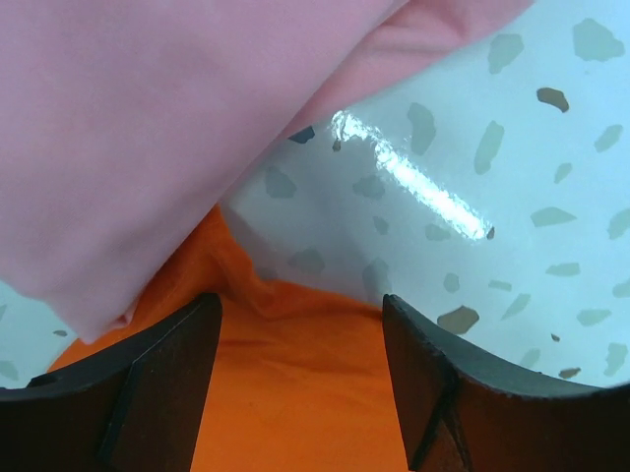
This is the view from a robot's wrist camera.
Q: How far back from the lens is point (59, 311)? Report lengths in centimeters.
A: 12.4
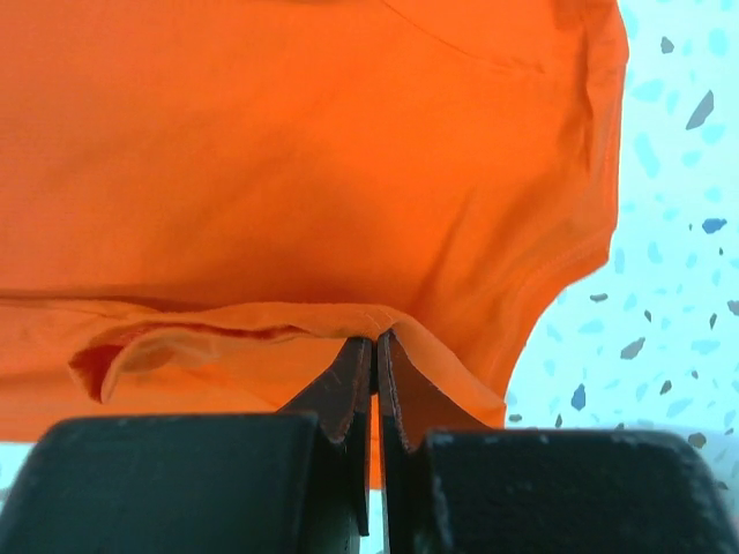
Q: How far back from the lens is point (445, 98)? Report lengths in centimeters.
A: 26.2
